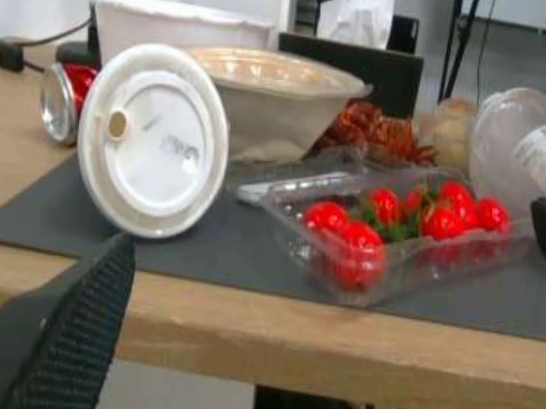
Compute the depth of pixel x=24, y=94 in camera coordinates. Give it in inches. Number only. 20.9
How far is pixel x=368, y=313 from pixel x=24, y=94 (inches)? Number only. 17.5
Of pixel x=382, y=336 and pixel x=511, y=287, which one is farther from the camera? pixel x=511, y=287
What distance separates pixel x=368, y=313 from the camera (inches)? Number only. 10.1
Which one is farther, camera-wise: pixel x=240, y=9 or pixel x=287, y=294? pixel x=240, y=9
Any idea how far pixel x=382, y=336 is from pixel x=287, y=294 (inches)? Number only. 2.0
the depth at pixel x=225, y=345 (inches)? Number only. 9.0
